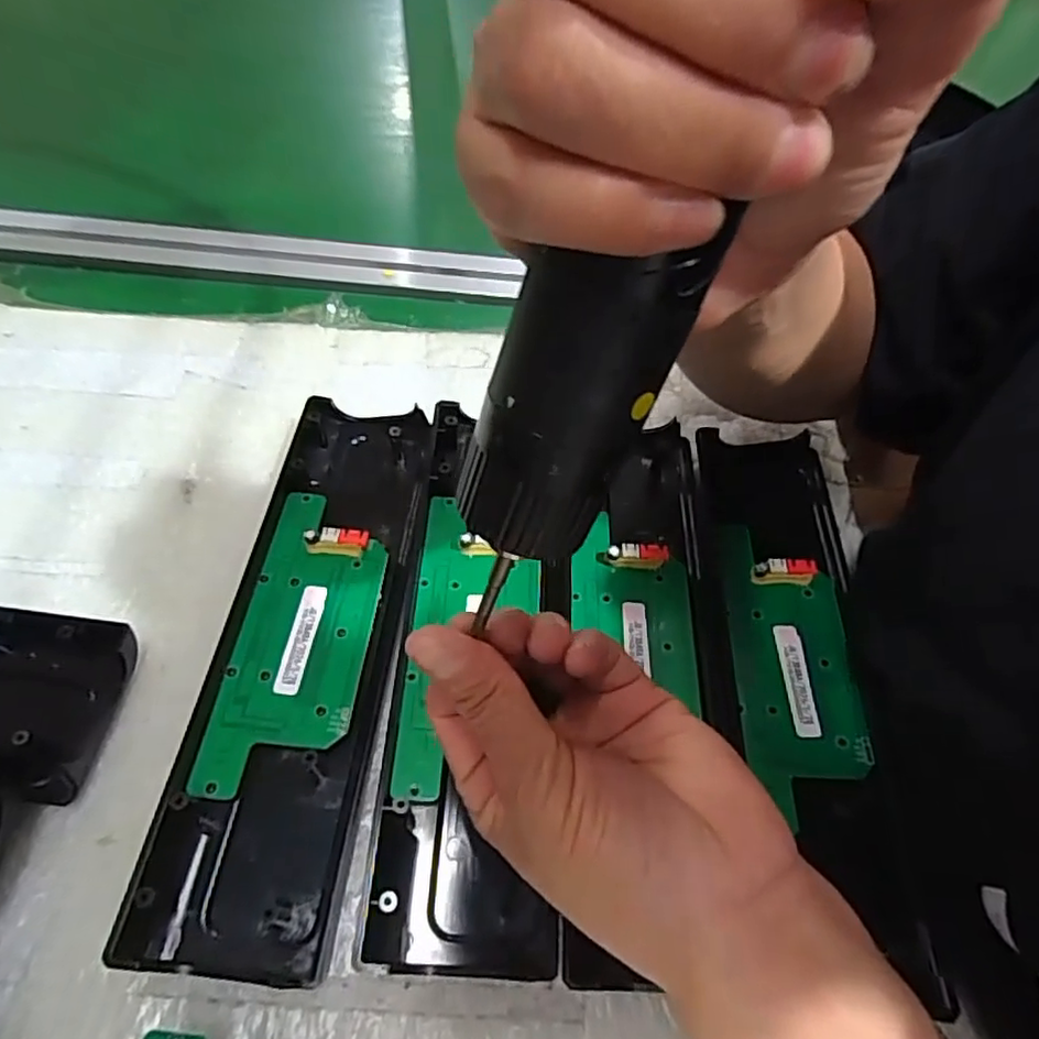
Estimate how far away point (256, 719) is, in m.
0.28
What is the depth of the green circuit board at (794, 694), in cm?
29.7
